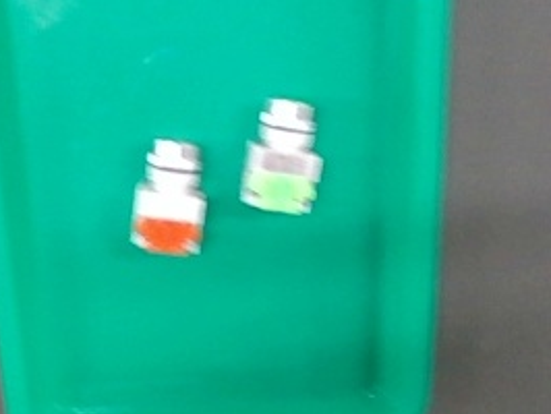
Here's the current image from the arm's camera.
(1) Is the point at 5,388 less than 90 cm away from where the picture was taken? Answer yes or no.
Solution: yes
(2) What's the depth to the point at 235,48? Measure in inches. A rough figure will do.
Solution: around 19 in
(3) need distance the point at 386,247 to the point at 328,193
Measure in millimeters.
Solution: around 49 mm
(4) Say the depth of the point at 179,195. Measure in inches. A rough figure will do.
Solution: around 18 in
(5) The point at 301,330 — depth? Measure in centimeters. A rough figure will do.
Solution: around 51 cm
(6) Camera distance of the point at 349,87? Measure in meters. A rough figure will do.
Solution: around 0.49 m
